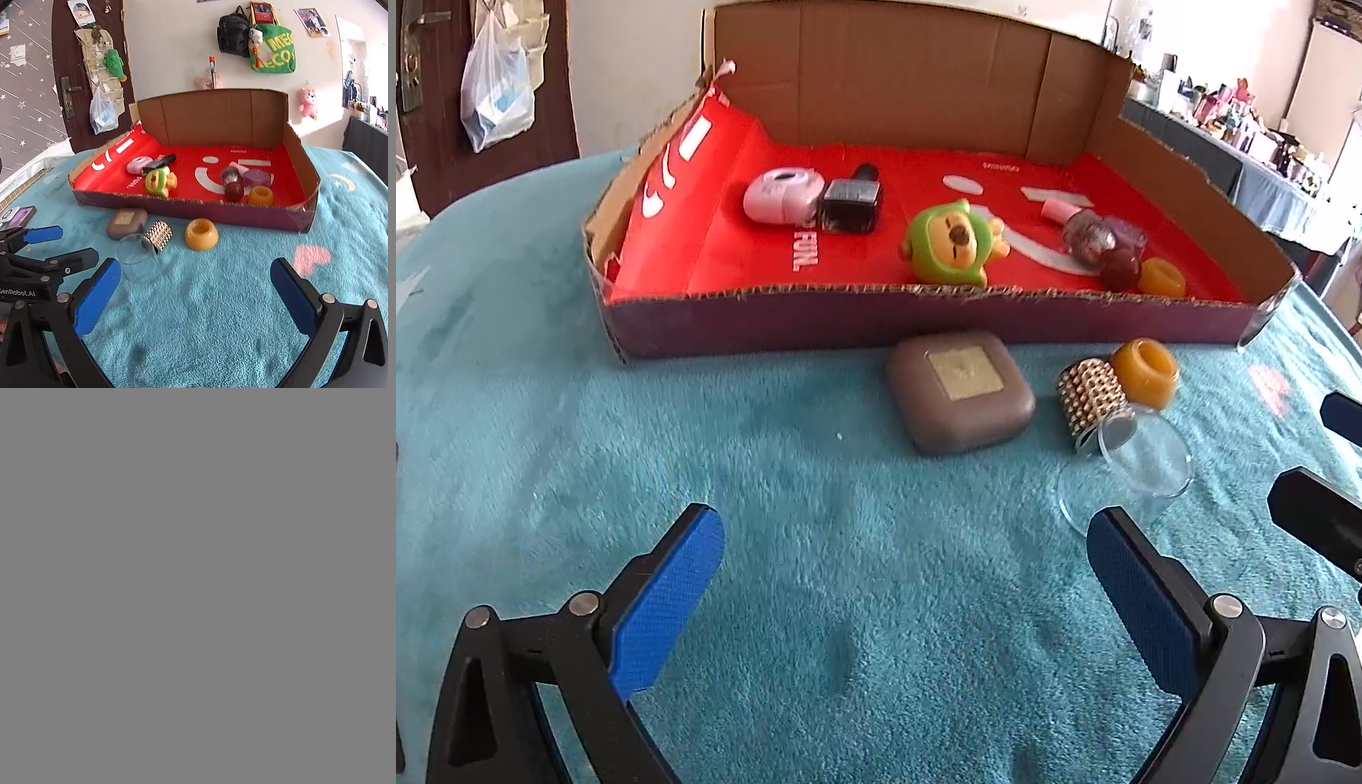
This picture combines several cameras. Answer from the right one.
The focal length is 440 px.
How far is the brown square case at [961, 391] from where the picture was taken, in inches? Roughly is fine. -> 6 inches
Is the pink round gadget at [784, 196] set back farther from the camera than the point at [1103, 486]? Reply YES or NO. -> YES
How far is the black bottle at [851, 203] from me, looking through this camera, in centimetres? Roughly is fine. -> 23 centimetres
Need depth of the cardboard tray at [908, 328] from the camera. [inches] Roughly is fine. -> 7 inches
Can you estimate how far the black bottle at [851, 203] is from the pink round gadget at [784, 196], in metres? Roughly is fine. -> 0.04 metres
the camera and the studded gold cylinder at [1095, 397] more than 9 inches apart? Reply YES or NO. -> NO
